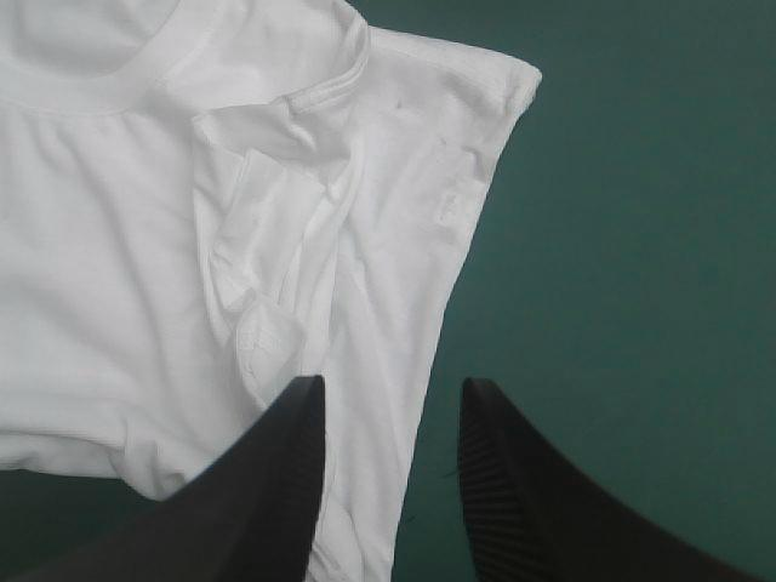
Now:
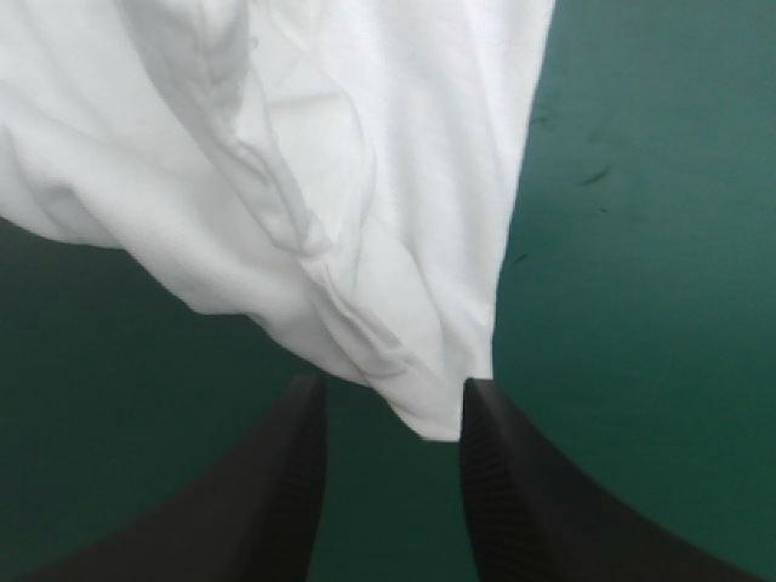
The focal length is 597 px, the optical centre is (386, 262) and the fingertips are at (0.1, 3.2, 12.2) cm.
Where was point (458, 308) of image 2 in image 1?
[373, 549]
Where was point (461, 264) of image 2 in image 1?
[376, 522]
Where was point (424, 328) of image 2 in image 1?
[353, 559]
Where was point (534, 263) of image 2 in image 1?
[417, 522]
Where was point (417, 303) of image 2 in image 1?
[350, 544]
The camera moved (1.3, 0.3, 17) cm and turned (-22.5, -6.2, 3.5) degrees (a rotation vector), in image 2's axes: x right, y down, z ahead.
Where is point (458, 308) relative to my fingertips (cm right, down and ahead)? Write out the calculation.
In image 1: (373, 549)
Lens distortion: small, but the point shifts too little to triangulate reliably
Estimated depth ≈ 17.7 cm
Right of the camera = (x - centre x) · depth / focal length = (458 - 386) · 17.7 / 597 = 2.1 cm
Down from the camera = (y - centre y) · depth / focal length = (308 - 262) · 17.7 / 597 = 1.4 cm
From the fingertips = (right, down, depth) - fingertips = (2.1, 1.4, 17.7) - (0.1, 3.2, 12.2) = (2.0, -1.8, 5.5) cm
Would the fingertips close on that exact spot? no
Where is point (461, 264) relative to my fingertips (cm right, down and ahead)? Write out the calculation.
In image 1: (376, 522)
Lens distortion: small, but the point shifts too little to triangulate reliably
Estimated depth ≈ 17.4 cm
Right of the camera = (x - centre x) · depth / focal length = (461 - 386) · 17.4 / 597 = 2.2 cm
Down from the camera = (y - centre y) · depth / focal length = (264 - 262) · 17.4 / 597 = 0.1 cm
From the fingertips = (right, down, depth) - fingertips = (2.2, 0.1, 17.4) - (0.1, 3.2, 12.2) = (2.1, -3.1, 5.2) cm
Would the fingertips close on that exact spot? no
